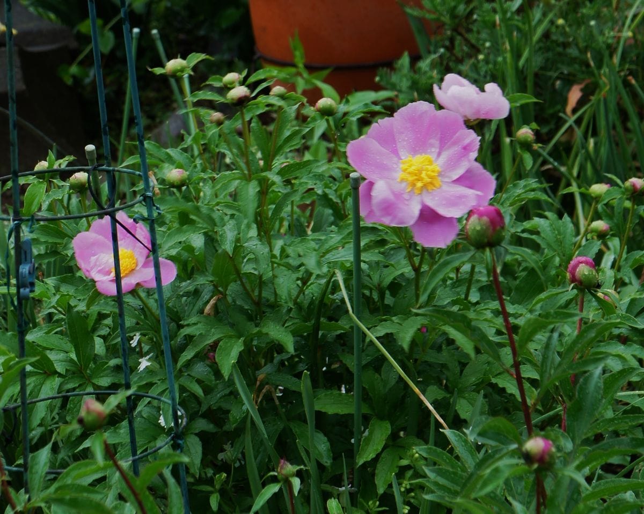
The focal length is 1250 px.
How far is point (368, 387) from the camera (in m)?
1.354
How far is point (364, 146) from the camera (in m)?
1.237
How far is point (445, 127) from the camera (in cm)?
126.0
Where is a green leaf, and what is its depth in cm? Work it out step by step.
Pixel: (585, 405)
Edge pixels: (572, 442), (600, 366)
Span in pixels = sqrt((600 - 572)^2 + (442 - 366)^2) = 81 px
Real span: about 7.1 cm
Distance from the camera = focal length * real span / span in pixels = 1250 * 7.1 / 81 = 109.6 cm
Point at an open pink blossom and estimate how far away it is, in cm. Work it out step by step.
Pixel: (419, 173)
Edge pixels: (374, 124), (461, 215)
Span in pixels = sqrt((461 - 374)^2 + (215 - 124)^2) = 126 px
Real span: about 12.5 cm
Distance from the camera = focal length * real span / span in pixels = 1250 * 12.5 / 126 = 124.0 cm
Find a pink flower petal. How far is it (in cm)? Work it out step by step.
Pixel: (451, 199)
Edge pixels: (422, 199), (477, 199)
Span in pixels = 477 - 422 = 55 px
Real span: about 5.4 cm
Distance from the camera = focal length * real span / span in pixels = 1250 * 5.4 / 55 = 122.7 cm
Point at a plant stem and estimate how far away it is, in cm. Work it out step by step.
Pixel: (511, 344)
Edge pixels: (490, 248), (531, 434)
Span in pixels = sqrt((531 - 490)^2 + (434 - 248)^2) = 190 px
Real span: about 16.5 cm
Distance from the camera = focal length * real span / span in pixels = 1250 * 16.5 / 190 = 108.6 cm
